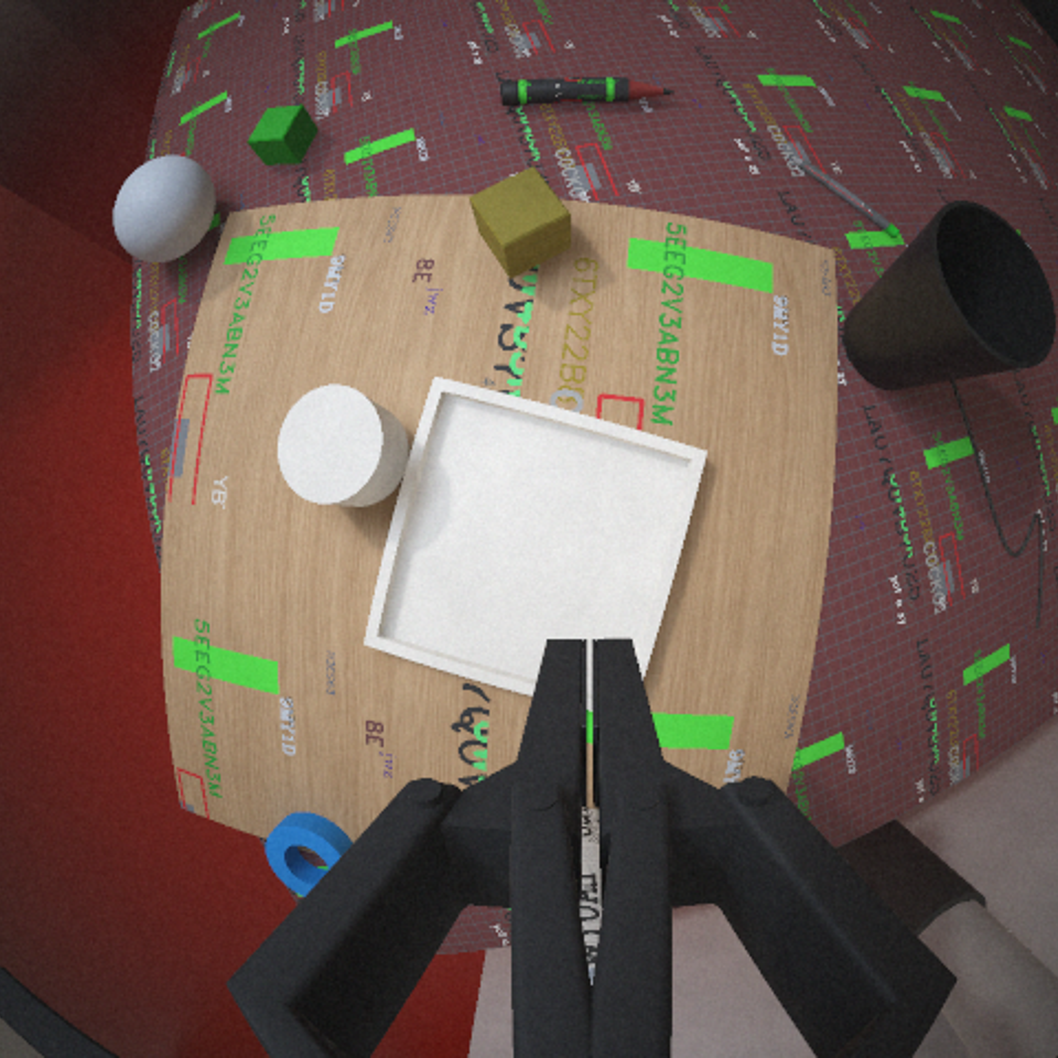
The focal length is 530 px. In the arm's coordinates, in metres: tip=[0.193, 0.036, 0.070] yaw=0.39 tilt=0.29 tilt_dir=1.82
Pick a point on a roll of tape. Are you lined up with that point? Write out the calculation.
Roll of tape: pixel (307, 834)
Going straight down, the gripper lands at: (576, 589)
Offset right in the image ≈ -0.164 m
Offset up in the image ≈ -0.151 m
Image right, in the arm's axes = (cos(yaw), sin(yaw)) = (cos(0.39), sin(0.39)) = (0.925, 0.380)
Image up, in the arm's axes = (-sin(yaw), cos(yaw)) = (-0.380, 0.925)
Move = offset right × image right + offset up × image up = -0.164 × (0.925, 0.380) + (-0.151) × (-0.380, 0.925) = (-0.094, -0.202) m
Goal = tip + move = (0.193, 0.036) + (-0.094, -0.202) = (0.099, -0.166) m
Distance to move = √((-0.094)² + (-0.202)²) = 0.223 m
Lined up (within 0.02 m)? 0.223 ≥ 0.02, so no
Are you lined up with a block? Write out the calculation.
Block: pixel (521, 221)
Going straight down, the gripper lands at: (576, 589)
Offset right in the image ≈ -0.029 m
Offset up in the image ≈ 0.184 m
Image right, in the arm's axes = (cos(yaw), sin(yaw)) = (cos(0.39), sin(0.39)) = (0.925, 0.380)
Image up, in the arm's axes = (-sin(yaw), cos(yaw)) = (-0.380, 0.925)
Move = offset right × image right + offset up × image up = -0.029 × (0.925, 0.380) + 0.184 × (-0.380, 0.925) = (-0.097, 0.159) m
Goal = tip + move = (0.193, 0.036) + (-0.097, 0.159) = (0.096, 0.195) m
Distance to move = √((-0.097)² + 0.159²) = 0.186 m
Lined up (within 0.02 m)? 0.186 ≥ 0.02, so no
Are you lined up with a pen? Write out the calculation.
Pen: pixel (847, 197)
Going straight down, the gripper lands at: (576, 589)
Offset right in the image ≈ 0.177 m
Offset up in the image ≈ 0.249 m
Image right, in the arm's axes = (cos(yaw), sin(yaw)) = (cos(0.39), sin(0.39)) = (0.925, 0.380)
Image up, in the arm's axes = (-sin(yaw), cos(yaw)) = (-0.380, 0.925)
Move = offset right × image right + offset up × image up = 0.177 × (0.925, 0.380) + 0.249 × (-0.380, 0.925) = (0.069, 0.298) m
Goal = tip + move = (0.193, 0.036) + (0.069, 0.298) = (0.262, 0.334) m
Distance to move = √(0.069² + 0.298²) = 0.306 m
Lined up (within 0.02 m)? 0.306 ≥ 0.02, so no
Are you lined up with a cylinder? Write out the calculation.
Cylinder: pixel (342, 448)
Going straight down, the gripper lands at: (576, 589)
Offset right in the image ≈ -0.110 m
Offset up in the image ≈ 0.069 m
Image right, in the arm's axes = (cos(yaw), sin(yaw)) = (cos(0.39), sin(0.39)) = (0.925, 0.380)
Image up, in the arm's axes = (-sin(yaw), cos(yaw)) = (-0.380, 0.925)
Move = offset right × image right + offset up × image up = -0.110 × (0.925, 0.380) + 0.069 × (-0.380, 0.925) = (-0.128, 0.022) m
Goal = tip + move = (0.193, 0.036) + (-0.128, 0.022) = (0.065, 0.058) m
Distance to move = √((-0.128)² + 0.022²) = 0.130 m
Lined up (within 0.02 m)? 0.130 ≥ 0.02, so no
